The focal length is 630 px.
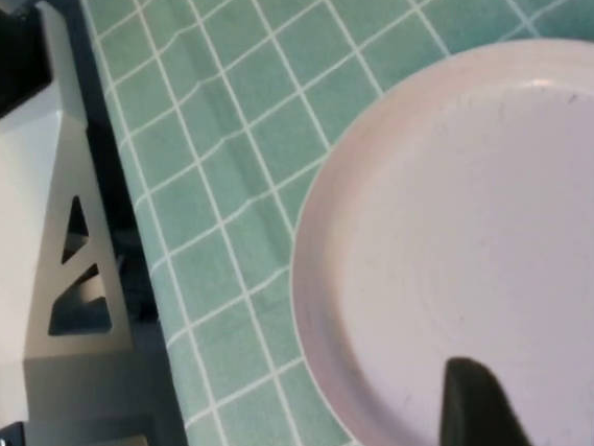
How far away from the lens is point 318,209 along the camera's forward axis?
32.9 centimetres

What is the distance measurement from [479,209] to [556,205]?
0.111 ft

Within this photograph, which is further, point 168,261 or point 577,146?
point 168,261

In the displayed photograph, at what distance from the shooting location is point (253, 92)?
400 mm

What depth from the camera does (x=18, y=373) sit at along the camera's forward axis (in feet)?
1.375

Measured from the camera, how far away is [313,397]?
32.1 centimetres

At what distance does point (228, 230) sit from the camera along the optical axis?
377 mm

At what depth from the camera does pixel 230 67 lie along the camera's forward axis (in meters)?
0.415

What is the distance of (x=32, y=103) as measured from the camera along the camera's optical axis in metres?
0.493

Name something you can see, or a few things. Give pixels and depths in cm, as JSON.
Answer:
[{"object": "white bracket", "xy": [67, 230], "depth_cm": 45.3}, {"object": "plate", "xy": [485, 230], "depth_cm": 30.2}]

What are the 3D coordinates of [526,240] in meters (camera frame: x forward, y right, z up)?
(0.292, 0.105, -0.008)

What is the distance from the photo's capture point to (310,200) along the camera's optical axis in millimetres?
330

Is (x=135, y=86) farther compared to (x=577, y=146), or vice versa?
(x=135, y=86)

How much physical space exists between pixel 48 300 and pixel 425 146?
27.9 centimetres

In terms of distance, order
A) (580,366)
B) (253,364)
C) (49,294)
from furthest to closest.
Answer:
(49,294) → (253,364) → (580,366)

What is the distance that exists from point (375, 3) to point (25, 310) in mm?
306

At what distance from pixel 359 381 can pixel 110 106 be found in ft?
0.912

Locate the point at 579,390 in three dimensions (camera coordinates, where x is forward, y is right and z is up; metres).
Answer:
(0.264, 0.117, -0.069)
